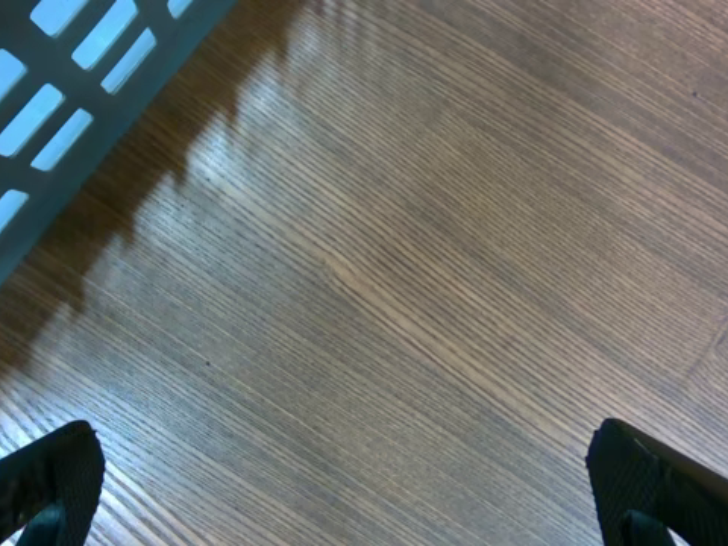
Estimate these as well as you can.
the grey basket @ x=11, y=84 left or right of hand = left
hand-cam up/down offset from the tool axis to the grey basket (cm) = 6.0 up
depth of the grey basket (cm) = 13.6
